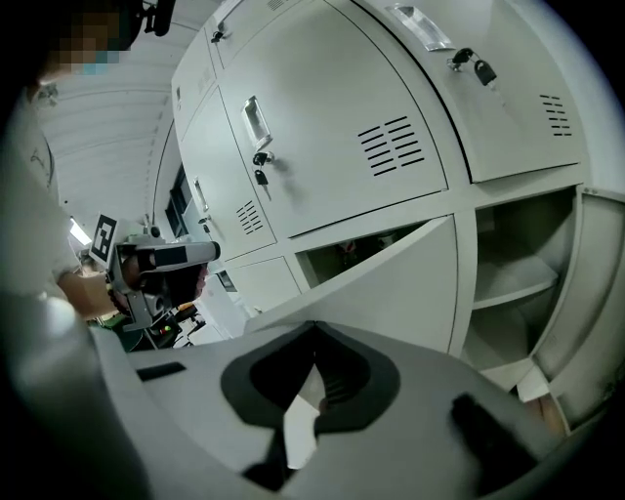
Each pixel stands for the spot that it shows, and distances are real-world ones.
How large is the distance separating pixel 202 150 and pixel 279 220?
31.8 centimetres

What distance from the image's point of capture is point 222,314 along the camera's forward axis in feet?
4.070

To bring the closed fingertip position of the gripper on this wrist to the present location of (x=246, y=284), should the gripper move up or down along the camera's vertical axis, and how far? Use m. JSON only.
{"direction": "down", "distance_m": 0.055}

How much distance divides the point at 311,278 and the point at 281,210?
0.149 m

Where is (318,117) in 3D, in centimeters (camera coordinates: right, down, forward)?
(0.7, -18.4, 16.6)

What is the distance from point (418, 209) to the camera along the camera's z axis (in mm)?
162

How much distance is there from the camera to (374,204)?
0.607ft

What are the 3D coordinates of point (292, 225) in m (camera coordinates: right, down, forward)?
(-0.038, -0.043, 0.255)

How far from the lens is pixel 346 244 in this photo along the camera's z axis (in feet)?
1.586

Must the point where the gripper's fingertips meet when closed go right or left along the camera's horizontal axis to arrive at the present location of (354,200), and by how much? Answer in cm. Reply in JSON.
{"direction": "right", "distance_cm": 6.2}

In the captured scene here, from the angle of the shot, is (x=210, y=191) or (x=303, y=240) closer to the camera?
(x=303, y=240)

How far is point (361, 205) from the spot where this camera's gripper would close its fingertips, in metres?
0.160

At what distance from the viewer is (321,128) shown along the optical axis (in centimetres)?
17.1

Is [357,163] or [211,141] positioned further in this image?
[211,141]

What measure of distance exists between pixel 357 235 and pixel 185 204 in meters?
3.285

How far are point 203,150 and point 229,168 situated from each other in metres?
0.139

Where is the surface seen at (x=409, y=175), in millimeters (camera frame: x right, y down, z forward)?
(117, -91, 152)

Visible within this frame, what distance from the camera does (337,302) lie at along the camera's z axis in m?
0.109

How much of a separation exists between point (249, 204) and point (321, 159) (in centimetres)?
17.9

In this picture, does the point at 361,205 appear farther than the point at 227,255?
No

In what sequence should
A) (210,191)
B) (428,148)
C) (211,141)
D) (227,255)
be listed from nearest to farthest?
1. (428,148)
2. (211,141)
3. (210,191)
4. (227,255)

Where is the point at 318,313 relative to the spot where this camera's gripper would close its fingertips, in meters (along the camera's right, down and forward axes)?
(0.011, -0.003, 0.002)

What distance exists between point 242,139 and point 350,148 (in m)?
0.214

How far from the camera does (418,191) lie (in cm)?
15.4

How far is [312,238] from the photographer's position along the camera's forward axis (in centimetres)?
25.1

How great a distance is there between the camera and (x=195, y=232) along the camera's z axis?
2122 millimetres

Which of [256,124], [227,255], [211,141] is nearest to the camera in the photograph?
[256,124]
